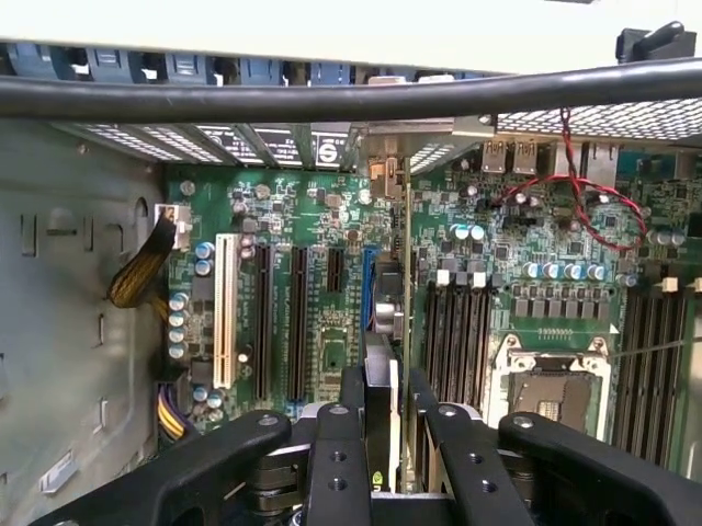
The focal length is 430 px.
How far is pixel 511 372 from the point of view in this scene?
26.0 centimetres

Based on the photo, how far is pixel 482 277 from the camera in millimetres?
237

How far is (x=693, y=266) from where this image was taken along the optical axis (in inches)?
10.36

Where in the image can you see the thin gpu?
(385, 317)

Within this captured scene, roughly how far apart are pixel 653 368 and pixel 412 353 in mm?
151

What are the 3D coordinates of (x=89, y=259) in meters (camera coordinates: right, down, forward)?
(-0.109, -0.004, 0.179)

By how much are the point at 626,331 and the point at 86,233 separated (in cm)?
29.7

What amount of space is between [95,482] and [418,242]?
200 millimetres

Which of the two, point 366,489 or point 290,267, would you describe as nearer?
point 366,489

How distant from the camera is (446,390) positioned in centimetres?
25.8

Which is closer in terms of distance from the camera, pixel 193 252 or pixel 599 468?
pixel 599 468

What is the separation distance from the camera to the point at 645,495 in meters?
0.076

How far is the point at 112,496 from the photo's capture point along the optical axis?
2.93 inches

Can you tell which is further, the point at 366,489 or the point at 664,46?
the point at 664,46

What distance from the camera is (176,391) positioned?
22.9 centimetres

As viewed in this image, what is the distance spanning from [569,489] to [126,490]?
0.089 metres

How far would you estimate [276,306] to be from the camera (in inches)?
9.87

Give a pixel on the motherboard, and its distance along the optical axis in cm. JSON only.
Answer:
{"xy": [318, 273], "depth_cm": 25.1}

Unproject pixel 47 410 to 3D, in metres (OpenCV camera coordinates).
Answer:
(-0.110, 0.052, 0.155)
